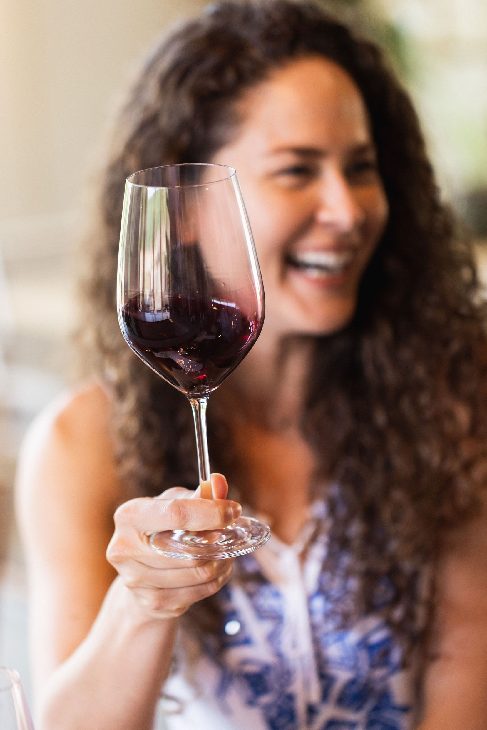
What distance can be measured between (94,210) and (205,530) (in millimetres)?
872

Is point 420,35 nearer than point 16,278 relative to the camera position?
No

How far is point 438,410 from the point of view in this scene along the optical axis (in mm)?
1365

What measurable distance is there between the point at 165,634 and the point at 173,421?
0.54m

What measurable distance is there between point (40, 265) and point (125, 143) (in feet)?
9.46

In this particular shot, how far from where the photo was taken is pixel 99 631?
0.93m

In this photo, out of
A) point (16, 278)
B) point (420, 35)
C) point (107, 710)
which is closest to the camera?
point (107, 710)

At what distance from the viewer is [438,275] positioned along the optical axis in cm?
146

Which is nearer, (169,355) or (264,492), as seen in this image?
(169,355)

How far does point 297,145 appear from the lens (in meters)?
1.21

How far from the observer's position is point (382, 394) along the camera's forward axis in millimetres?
1411

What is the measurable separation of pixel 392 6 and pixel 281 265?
170 inches

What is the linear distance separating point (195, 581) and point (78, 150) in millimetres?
4312

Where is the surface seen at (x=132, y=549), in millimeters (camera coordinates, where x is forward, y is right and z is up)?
(714, -86, -142)

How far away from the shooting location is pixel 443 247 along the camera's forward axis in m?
1.49

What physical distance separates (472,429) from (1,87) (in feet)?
12.2

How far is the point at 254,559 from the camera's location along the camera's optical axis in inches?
51.0

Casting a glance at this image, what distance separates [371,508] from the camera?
1.35m

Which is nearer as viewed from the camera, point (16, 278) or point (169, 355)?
point (169, 355)

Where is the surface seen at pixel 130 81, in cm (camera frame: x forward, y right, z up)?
(144, -18, 44)

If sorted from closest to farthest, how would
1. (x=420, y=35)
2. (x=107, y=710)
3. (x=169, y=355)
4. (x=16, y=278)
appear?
(x=169, y=355), (x=107, y=710), (x=16, y=278), (x=420, y=35)

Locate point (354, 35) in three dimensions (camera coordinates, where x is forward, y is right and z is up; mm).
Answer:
(1387, 167, 493)

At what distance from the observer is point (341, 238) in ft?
3.91
